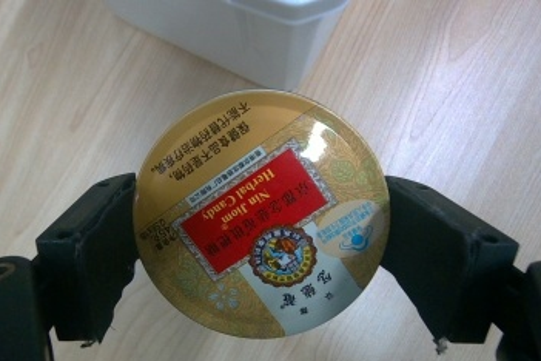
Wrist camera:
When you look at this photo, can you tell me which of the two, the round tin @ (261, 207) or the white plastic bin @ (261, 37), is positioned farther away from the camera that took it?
The white plastic bin.
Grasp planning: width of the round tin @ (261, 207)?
Approximately 6.8 cm.
